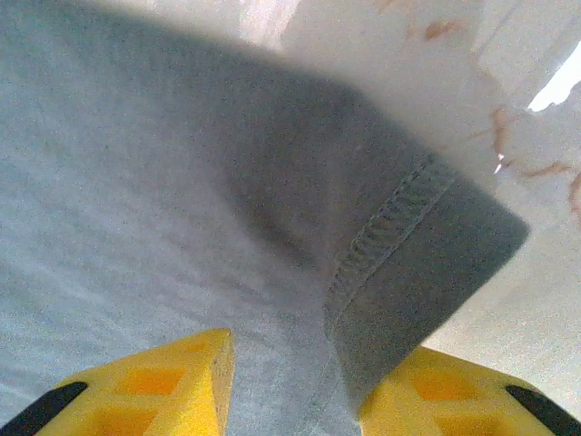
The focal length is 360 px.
Tell me if the point at (x=251, y=346) is beyond 20 cm from the camera.
No.
Pick the nearer of the point at (x=251, y=233) and the point at (x=467, y=191).
point at (x=467, y=191)
depth from camera for the point at (x=451, y=289)
Use centimetres. Number only.
6.5
Distance of the point at (x=22, y=110) from the lens? Use centimetres. Number only.
8.9
